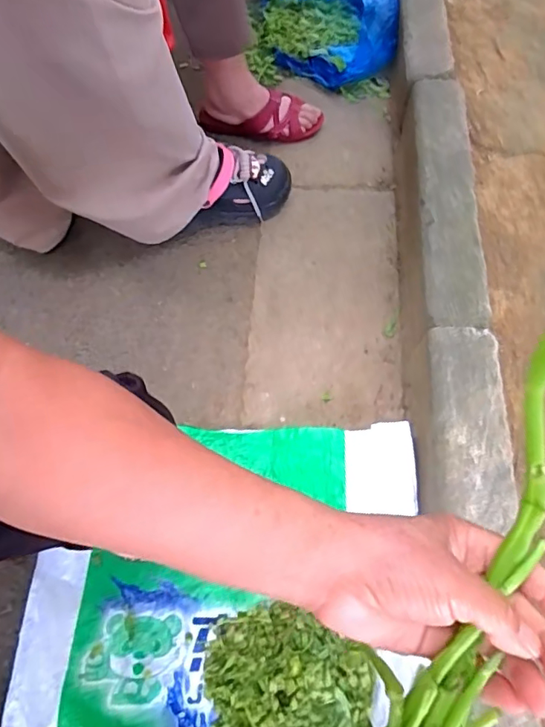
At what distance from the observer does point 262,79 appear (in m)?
1.056

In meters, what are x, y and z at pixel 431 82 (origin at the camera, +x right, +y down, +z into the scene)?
(0.290, -0.513, 0.860)

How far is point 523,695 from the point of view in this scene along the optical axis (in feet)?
0.844

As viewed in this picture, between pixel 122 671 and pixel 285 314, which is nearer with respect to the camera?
pixel 122 671

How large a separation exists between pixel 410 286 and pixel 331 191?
9.48 inches

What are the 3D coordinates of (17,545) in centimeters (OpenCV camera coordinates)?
(-15.6, 11.0, 32.9)

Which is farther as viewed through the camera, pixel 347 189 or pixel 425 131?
pixel 347 189

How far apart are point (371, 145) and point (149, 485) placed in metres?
0.909

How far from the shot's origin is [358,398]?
0.809 meters

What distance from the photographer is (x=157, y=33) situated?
551mm

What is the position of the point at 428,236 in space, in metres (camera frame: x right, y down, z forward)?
(0.243, -0.198, 0.760)

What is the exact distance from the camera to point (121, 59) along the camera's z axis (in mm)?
556

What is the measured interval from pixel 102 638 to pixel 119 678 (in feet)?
0.158

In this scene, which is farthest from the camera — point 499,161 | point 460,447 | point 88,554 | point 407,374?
point 499,161

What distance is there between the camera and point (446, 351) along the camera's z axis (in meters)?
0.681

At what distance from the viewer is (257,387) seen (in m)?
0.797

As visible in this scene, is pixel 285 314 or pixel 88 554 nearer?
pixel 88 554

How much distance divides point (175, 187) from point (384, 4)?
626 mm

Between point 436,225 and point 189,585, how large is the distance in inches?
24.38

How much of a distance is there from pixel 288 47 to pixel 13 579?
3.606ft

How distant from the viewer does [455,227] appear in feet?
2.440

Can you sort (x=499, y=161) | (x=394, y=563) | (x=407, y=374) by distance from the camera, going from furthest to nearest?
1. (x=499, y=161)
2. (x=407, y=374)
3. (x=394, y=563)

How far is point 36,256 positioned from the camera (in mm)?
884
